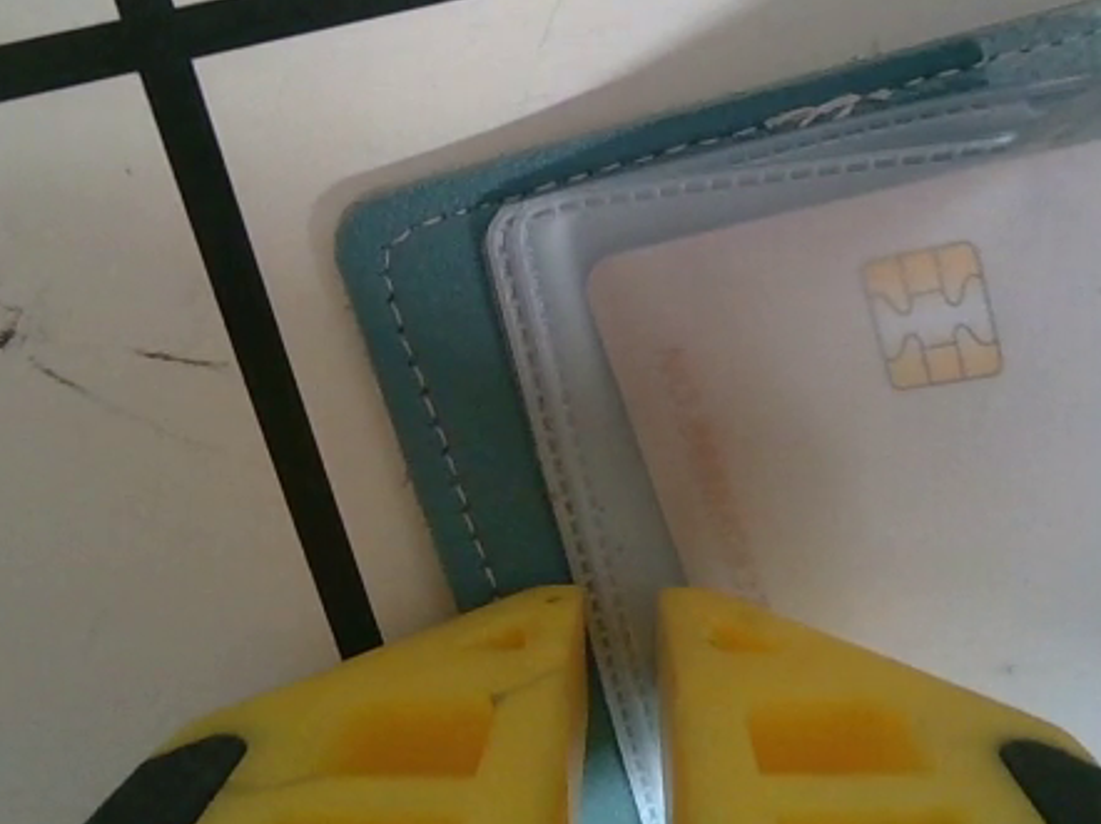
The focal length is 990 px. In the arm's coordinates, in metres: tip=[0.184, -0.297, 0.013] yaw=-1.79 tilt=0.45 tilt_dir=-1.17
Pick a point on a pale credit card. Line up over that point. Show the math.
Pale credit card: pixel (1012, 419)
Going straight down, the gripper lands at: (620, 630)
Error right in the image ≈ 0.038 m
Error up in the image ≈ 0.019 m
Image right, in the arm's axes = (cos(yaw), sin(yaw)) = (cos(-1.79), sin(-1.79)) = (-0.217, -0.976)
Image up, in the arm's axes = (-sin(yaw), cos(yaw)) = (0.976, -0.217)
Move = error right * image right + error up * image up = 0.038 * (-0.217, -0.976) + 0.019 * (0.976, -0.217) = (0.010, -0.041) m
Goal = tip + move = (0.184, -0.297) + (0.010, -0.041) = (0.194, -0.338) m
Distance to move = sqrt(0.010^2 + (-0.041)^2) = 0.042 m
Lined up before moving (within 0.02 m)? 0.042 >= 0.02, so no
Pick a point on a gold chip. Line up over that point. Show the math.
Gold chip: pixel (930, 314)
Going straight down, the gripper lands at: (620, 630)
Error right in the image ≈ 0.029 m
Error up in the image ≈ 0.029 m
Image right, in the arm's axes = (cos(yaw), sin(yaw)) = (cos(-1.79), sin(-1.79)) = (-0.217, -0.976)
Image up, in the arm's axes = (-sin(yaw), cos(yaw)) = (0.976, -0.217)
Move = error right * image right + error up * image up = 0.029 * (-0.217, -0.976) + 0.029 * (0.976, -0.217) = (0.022, -0.035) m
Goal = tip + move = (0.184, -0.297) + (0.022, -0.035) = (0.206, -0.332) m
Distance to move = sqrt(0.022^2 + (-0.035)^2) = 0.041 m
Lined up before moving (within 0.02 m)? 0.041 >= 0.02, so no
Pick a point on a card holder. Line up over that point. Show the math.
Card holder: pixel (402, 394)
Going straight down, the gripper lands at: (620, 630)
Error right in the image ≈ -0.019 m
Error up in the image ≈ 0.025 m
Image right, in the arm's axes = (cos(yaw), sin(yaw)) = (cos(-1.79), sin(-1.79)) = (-0.217, -0.976)
Image up, in the arm's axes = (-sin(yaw), cos(yaw)) = (0.976, -0.217)
Move = error right * image right + error up * image up = -0.019 * (-0.217, -0.976) + 0.025 * (0.976, -0.217) = (0.029, 0.013) m
Goal = tip + move = (0.184, -0.297) + (0.029, 0.013) = (0.213, -0.284) m
Distance to move = sqrt(0.029^2 + 0.013^2) = 0.032 m
Lined up before moving (within 0.02 m)? 0.032 >= 0.02, so no
